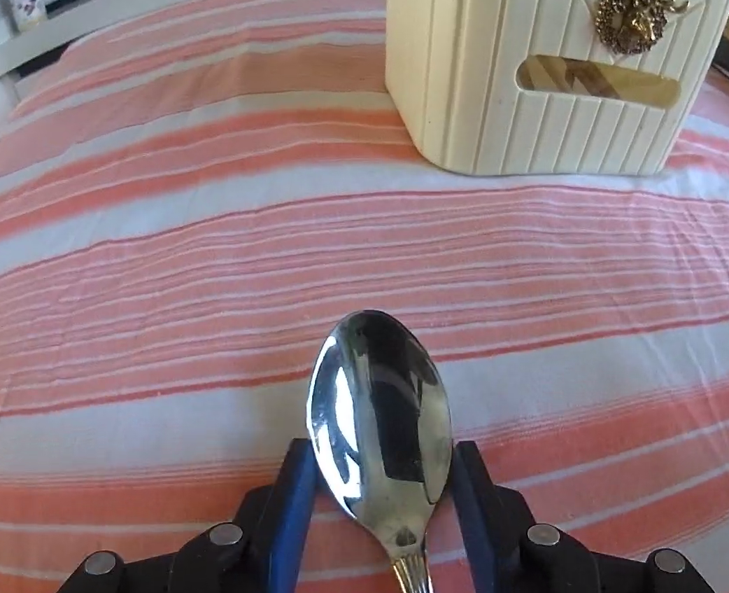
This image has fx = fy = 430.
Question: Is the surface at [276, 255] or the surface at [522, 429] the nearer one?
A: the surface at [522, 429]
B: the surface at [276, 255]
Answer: A

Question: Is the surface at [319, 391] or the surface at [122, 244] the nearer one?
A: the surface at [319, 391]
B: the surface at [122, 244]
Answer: A

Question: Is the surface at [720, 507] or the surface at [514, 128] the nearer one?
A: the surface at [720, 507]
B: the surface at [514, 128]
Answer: A

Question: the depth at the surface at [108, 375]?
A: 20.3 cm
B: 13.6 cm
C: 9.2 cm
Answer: B

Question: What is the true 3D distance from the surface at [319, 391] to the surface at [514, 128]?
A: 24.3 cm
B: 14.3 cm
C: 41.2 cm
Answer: B

